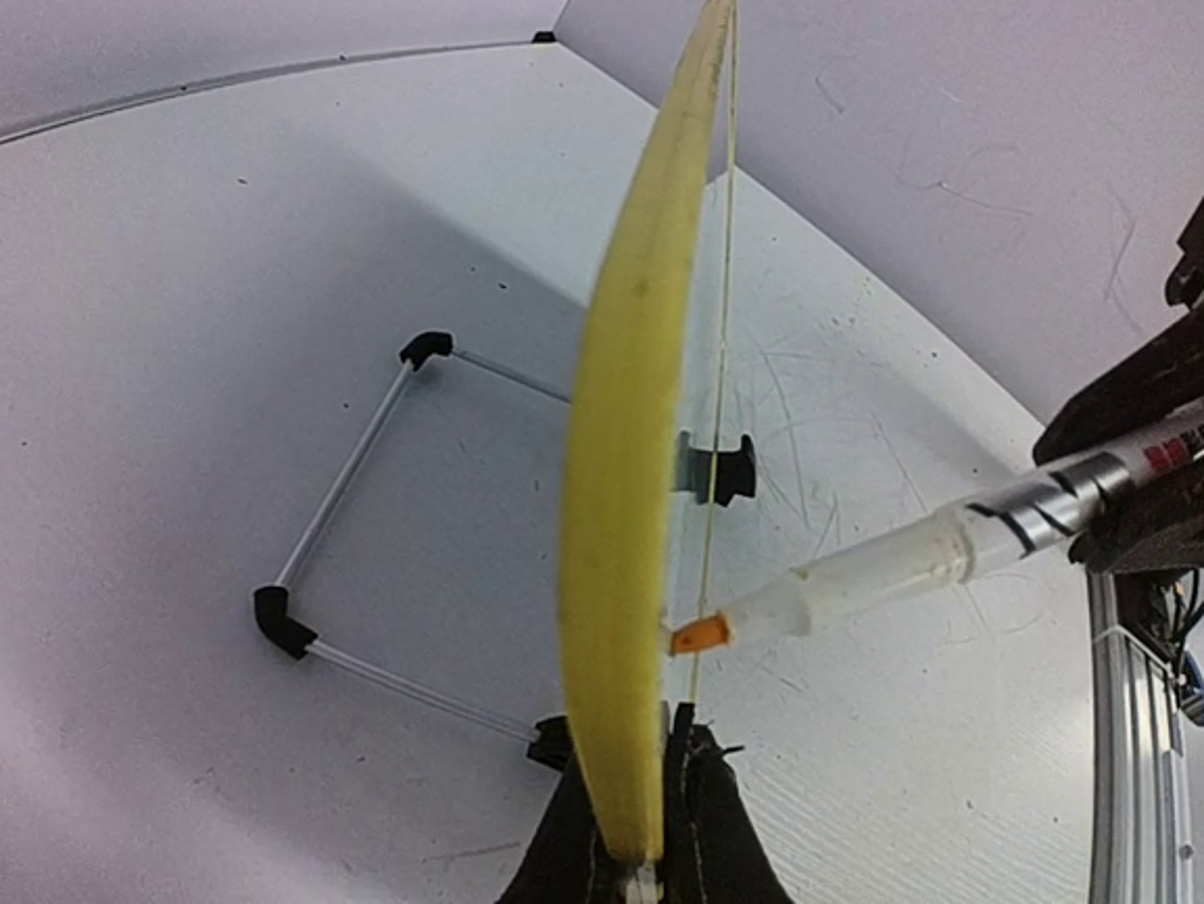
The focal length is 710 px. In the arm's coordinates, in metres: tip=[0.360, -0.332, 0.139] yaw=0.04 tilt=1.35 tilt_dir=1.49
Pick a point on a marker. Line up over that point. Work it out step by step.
Marker: pixel (985, 533)
Where the gripper would land: (438, 876)
Error right in the image ≈ 0.022 m
Error up in the image ≈ 0.012 m
Image right, in the arm's axes = (cos(yaw), sin(yaw)) = (cos(0.04), sin(0.04)) = (0.999, 0.040)
Image up, in the arm's axes = (-sin(yaw), cos(yaw)) = (-0.040, 0.999)
Move = error right × image right + error up × image up = 0.022 × (0.999, 0.040) + 0.012 × (-0.040, 0.999) = (0.021, 0.013) m
Goal = tip + move = (0.360, -0.332) + (0.021, 0.013) = (0.381, -0.319) m
Distance to move = √(0.021² + 0.013²) = 0.025 m
Lined up before moving (within 0.02 m)? 0.025 ≥ 0.02, so no
